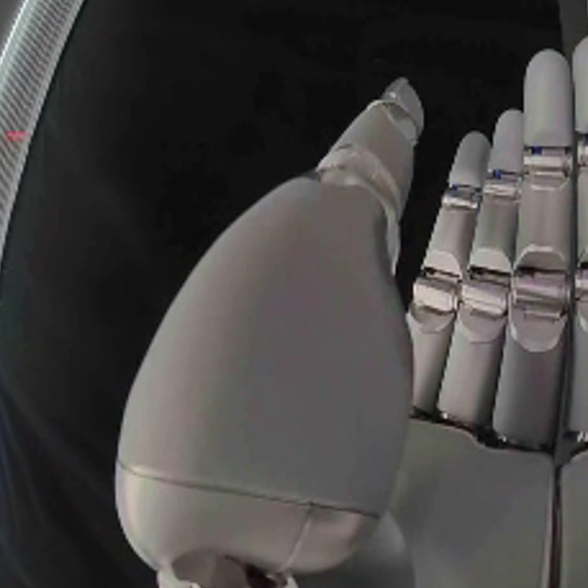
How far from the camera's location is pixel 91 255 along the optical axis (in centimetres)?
86.8

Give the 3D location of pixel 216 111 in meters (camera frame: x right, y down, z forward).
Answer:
(-0.186, -0.323, 0.743)

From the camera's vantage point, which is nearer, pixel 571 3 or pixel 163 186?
pixel 571 3

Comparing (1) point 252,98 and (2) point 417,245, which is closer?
(2) point 417,245

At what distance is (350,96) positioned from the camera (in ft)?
2.032

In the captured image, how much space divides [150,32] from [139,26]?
6.6cm

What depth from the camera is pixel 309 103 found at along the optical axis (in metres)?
0.653

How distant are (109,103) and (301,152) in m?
0.659

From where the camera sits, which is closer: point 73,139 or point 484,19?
point 484,19

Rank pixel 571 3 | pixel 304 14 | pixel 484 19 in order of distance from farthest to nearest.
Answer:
pixel 304 14, pixel 484 19, pixel 571 3

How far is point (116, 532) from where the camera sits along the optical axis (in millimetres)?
788

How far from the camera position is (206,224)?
73.4cm

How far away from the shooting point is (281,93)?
680mm

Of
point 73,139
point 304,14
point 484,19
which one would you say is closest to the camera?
point 484,19

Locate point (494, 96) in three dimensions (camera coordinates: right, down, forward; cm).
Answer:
(35.8, -28.3, 50.9)

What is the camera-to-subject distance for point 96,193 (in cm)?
88.1

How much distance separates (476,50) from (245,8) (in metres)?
0.559

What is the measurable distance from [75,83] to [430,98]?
113.8cm

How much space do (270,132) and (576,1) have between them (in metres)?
0.580

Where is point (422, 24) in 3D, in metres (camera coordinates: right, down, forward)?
(0.244, -0.429, 0.565)

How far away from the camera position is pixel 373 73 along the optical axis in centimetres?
60.2

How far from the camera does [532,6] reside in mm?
475

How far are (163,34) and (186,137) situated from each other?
31.7 centimetres
